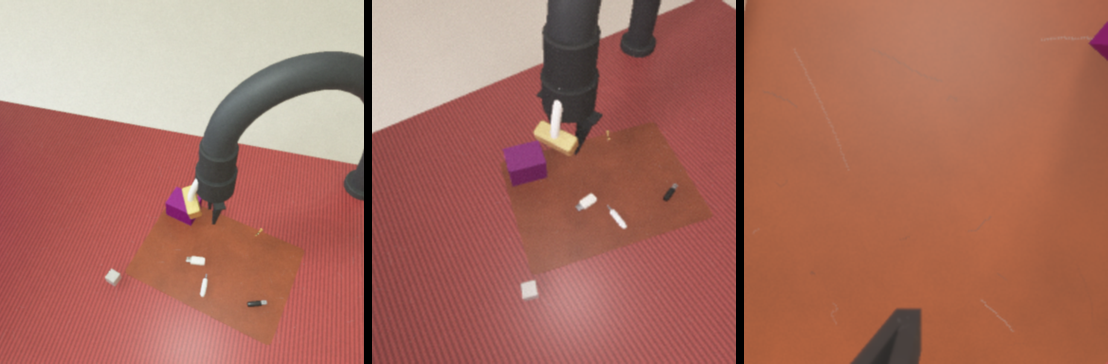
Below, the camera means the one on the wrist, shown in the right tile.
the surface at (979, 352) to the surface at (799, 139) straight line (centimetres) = 8.1
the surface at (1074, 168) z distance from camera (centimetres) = 13.6
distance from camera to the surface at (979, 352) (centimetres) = 15.4
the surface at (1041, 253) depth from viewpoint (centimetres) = 14.4
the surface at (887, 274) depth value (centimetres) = 15.0
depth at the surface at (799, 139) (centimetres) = 14.2
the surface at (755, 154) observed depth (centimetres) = 14.5
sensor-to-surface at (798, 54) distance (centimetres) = 13.6
